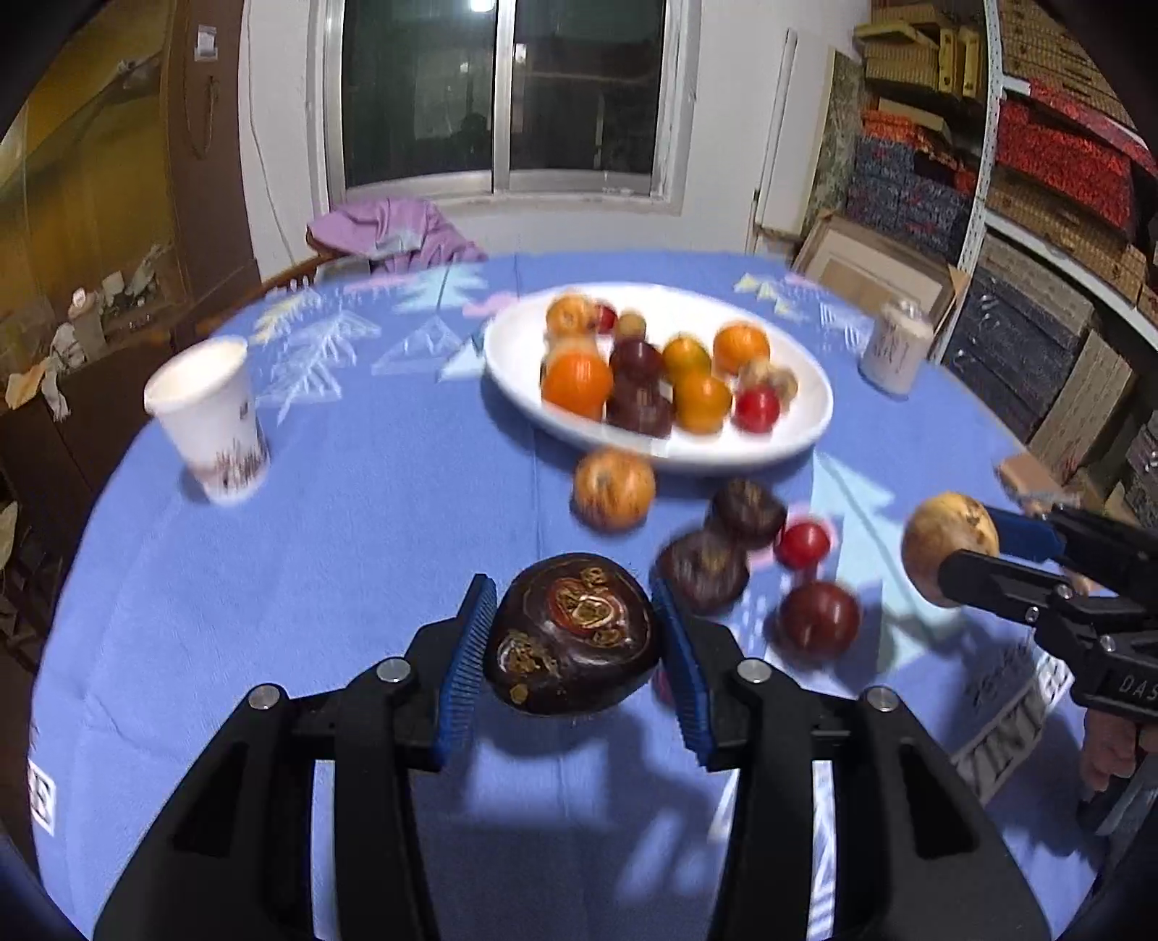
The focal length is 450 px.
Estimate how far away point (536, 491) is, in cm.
24.3
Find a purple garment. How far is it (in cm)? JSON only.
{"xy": [399, 236], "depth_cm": 88.5}
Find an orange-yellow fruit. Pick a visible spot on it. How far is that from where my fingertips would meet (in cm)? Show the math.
Where the fingertips would meet: at (571, 593), depth ~ 13.1 cm
Orange-yellow fruit: at (614, 488), depth ~ 20.8 cm
Forward = object depth - fingertip depth = 20.8 - 13.1 = 7.7 cm
Right of the fingertips ~ 2.0 cm
Down from the fingertips ~ -2.9 cm
Total distance = sqrt(forward**2 + right**2 + down**2) = sqrt(7.7**2 + 2.0**2 + (-2.9)**2) = 8.5 cm
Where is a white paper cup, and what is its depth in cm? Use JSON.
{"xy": [209, 420], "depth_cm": 18.1}
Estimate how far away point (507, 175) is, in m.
1.18
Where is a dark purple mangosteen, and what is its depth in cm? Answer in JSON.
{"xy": [572, 633], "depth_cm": 9.9}
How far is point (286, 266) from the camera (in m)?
1.07
